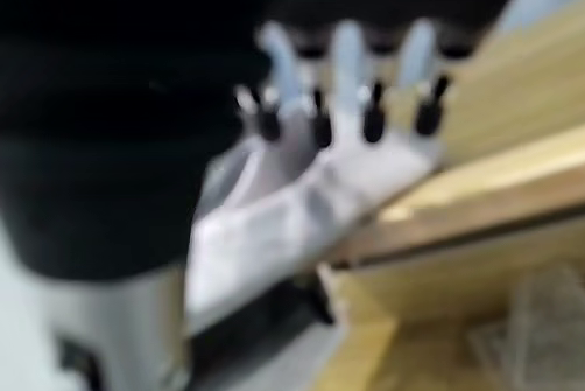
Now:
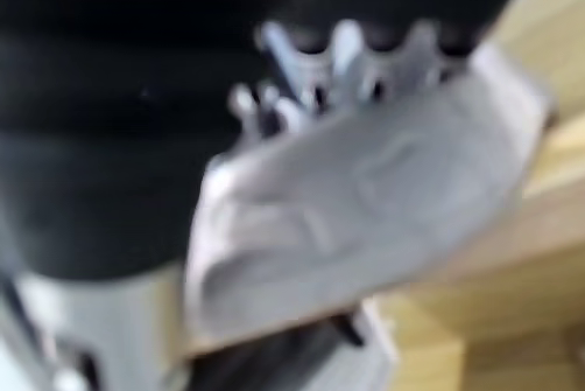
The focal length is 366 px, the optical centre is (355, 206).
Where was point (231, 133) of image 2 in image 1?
on the gripper
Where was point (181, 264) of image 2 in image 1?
on the gripper
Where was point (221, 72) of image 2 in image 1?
on the gripper
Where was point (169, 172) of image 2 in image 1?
on the gripper
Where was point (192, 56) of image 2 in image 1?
on the gripper
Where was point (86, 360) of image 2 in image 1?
on the gripper
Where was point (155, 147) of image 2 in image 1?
on the gripper
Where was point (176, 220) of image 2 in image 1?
on the gripper
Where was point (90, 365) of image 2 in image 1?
on the gripper
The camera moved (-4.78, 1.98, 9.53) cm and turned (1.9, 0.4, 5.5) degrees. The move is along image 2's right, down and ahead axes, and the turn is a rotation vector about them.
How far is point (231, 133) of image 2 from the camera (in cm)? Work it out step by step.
Same point in image 1: it moves with the camera, so can't triangulate
Depth ≈ 7.3 cm
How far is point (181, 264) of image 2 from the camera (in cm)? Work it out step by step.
Same point in image 1: it moves with the camera, so can't triangulate
Depth ≈ 8.7 cm
